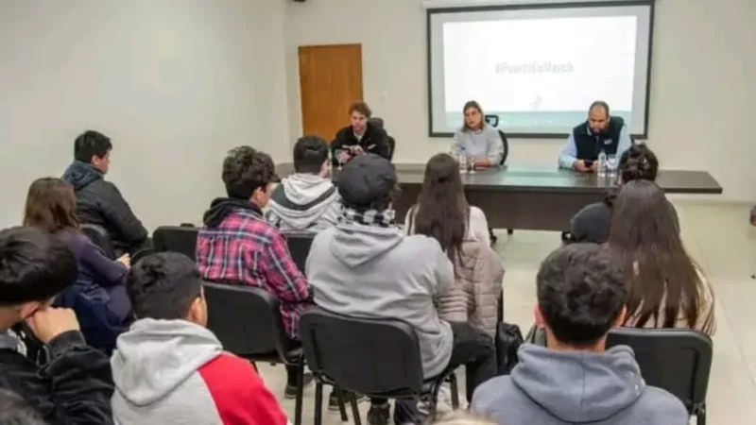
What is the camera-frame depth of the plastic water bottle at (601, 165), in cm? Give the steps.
Opposite edges: (601, 149), (601, 177)
Real span parallel to the image plane ≈ 19.2 cm
Span in the image = 177 - 149 = 28 px
Focal length ≈ 720 px
Distance = focal length * real span / span in the image = 720 * 19.2 / 28 = 493.7 cm
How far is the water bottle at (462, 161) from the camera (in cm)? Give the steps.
Opposite edges: (459, 146), (466, 172)
Real span parallel to the image plane ≈ 21.1 cm
Span in the image = sqrt((466 - 459)^2 + (172 - 146)^2) = 27 px
Distance = focal length * real span / span in the image = 720 * 21.1 / 27 = 562.7 cm
